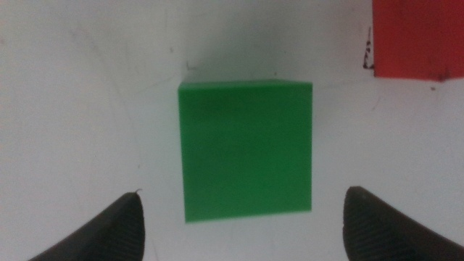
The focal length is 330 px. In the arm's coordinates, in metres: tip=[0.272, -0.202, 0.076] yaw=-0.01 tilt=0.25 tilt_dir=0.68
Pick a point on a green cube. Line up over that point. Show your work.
Green cube: at (246, 148)
Spot straight below the gripper: (233, 198)
Offset right in the image ≈ 0.007 m
Offset up in the image ≈ 0.020 m
Image right, in the arm's axes = (cos(yaw), sin(yaw)) = (cos(-0.01), sin(-0.01)) = (1.000, -0.010)
Image up, in the arm's axes = (-sin(yaw), cos(yaw)) = (0.010, 1.000)
Move = offset right * image right + offset up * image up = 0.007 * (1.000, -0.010) + 0.020 * (0.010, 1.000) = (0.007, 0.020) m
Target = tip + move = (0.272, -0.202) + (0.007, 0.020) = (0.279, -0.182) m
Distance to move = sqrt(0.007^2 + 0.020^2) = 0.021 m
Lined up already (within 0.02 m)? 0.021 >= 0.02, so no
